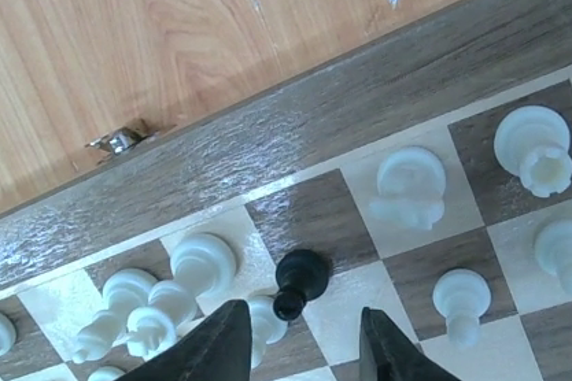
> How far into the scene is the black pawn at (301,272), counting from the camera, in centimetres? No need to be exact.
Its depth is about 17 cm.
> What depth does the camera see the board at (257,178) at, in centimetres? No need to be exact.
That's 17 cm.
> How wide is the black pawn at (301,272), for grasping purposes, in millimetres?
I'd say 14 mm.
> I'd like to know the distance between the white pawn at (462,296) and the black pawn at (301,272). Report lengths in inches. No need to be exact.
My estimate is 2 in.
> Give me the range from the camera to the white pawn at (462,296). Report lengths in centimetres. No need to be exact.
It's 16 cm away.
